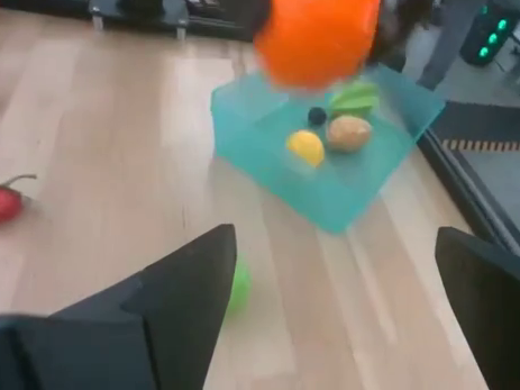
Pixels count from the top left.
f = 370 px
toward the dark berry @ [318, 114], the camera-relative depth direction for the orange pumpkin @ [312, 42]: farther
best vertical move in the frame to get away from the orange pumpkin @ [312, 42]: down
